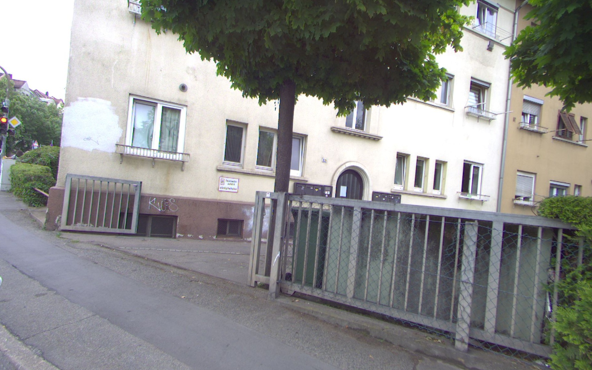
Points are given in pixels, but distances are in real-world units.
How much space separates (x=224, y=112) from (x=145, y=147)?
1.98m

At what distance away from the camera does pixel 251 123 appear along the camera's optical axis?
827cm

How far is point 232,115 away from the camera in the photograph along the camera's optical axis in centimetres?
808

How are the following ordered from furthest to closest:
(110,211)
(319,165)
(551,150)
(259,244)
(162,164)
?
(551,150)
(319,165)
(259,244)
(162,164)
(110,211)

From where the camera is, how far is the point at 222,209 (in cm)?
790

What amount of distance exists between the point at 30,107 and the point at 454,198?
70.1 meters

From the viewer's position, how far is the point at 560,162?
44.6 feet

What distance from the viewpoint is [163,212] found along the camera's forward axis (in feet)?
24.0

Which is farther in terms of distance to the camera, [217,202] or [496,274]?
[217,202]

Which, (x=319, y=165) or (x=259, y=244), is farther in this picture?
(x=319, y=165)

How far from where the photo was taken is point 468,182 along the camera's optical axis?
13343 millimetres

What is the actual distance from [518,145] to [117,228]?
46.4ft

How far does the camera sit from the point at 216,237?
25.8ft

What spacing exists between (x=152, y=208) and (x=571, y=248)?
7217 millimetres

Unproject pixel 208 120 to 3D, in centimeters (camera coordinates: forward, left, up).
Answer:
(786, 212, 151)

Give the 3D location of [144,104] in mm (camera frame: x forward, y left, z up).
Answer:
(7433, 3467, 1772)

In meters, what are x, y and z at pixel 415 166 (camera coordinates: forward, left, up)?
(10.51, -3.94, 0.60)

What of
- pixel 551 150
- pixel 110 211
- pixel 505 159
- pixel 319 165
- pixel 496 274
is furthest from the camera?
pixel 551 150

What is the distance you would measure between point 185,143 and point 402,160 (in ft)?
22.5

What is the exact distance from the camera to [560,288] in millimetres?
2534

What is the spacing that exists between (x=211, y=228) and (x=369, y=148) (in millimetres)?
5160

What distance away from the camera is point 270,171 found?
8.66 m
